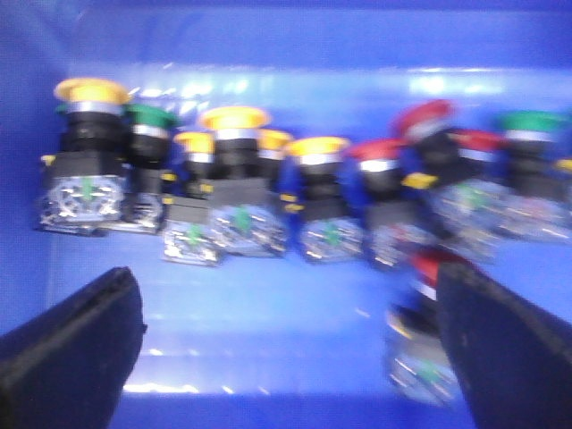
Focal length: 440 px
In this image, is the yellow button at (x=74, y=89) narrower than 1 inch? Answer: yes
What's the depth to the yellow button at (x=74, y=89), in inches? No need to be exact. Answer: 9 inches
